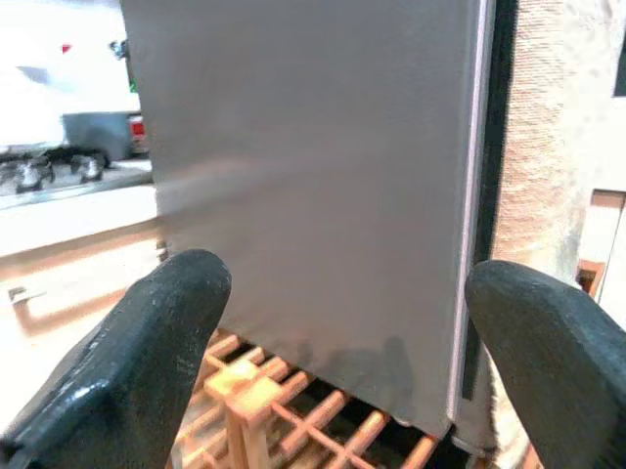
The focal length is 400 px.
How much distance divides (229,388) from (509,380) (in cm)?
33.0

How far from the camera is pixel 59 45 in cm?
78.9

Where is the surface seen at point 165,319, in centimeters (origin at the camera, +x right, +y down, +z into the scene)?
(-2.6, 1.4, 6.8)

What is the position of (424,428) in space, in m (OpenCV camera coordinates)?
(0.087, 0.155, 0.320)

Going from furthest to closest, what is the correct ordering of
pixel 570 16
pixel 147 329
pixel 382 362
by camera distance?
pixel 382 362
pixel 570 16
pixel 147 329

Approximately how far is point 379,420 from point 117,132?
803mm

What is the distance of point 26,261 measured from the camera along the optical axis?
1.476ft

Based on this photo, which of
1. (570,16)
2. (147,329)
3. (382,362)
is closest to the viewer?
(147,329)

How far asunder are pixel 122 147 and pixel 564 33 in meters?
0.856

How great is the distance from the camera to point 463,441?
291 millimetres

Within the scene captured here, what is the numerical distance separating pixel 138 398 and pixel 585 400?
69 millimetres

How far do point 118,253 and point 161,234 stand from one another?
0.097 metres

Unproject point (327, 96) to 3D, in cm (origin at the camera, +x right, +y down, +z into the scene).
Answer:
(0.8, -9.8, 27.9)

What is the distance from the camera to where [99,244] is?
1.671 ft

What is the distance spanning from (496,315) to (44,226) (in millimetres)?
505

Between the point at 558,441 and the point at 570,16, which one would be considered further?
the point at 570,16

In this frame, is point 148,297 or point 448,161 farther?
point 448,161

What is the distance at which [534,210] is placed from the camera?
257 millimetres

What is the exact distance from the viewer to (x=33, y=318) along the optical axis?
0.465m

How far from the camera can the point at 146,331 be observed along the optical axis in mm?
64

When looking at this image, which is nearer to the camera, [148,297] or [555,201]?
[148,297]

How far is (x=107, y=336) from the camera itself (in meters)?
0.063

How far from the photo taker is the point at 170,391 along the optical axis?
71 millimetres
